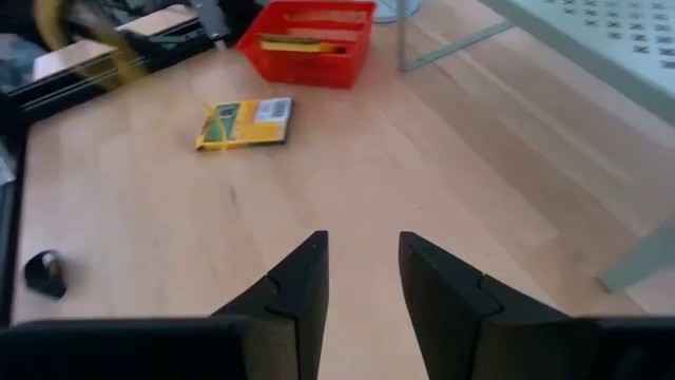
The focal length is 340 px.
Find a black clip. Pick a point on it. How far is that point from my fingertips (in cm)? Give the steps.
Where the fingertips would meet: pixel (369, 247), depth ≈ 10.9 cm
Black clip: pixel (44, 271), depth ≈ 33.2 cm
Ahead = object depth - fingertip depth = 33.2 - 10.9 = 22.3 cm
Right of the fingertips ≈ -29.6 cm
Down from the fingertips ≈ 6.2 cm
Straight-line distance = √(ahead² + right² + down²) = √(22.3² + (-29.6)² + 6.2²) = 37.6 cm
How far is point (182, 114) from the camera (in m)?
0.448
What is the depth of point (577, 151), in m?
0.328
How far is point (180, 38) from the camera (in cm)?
50.9
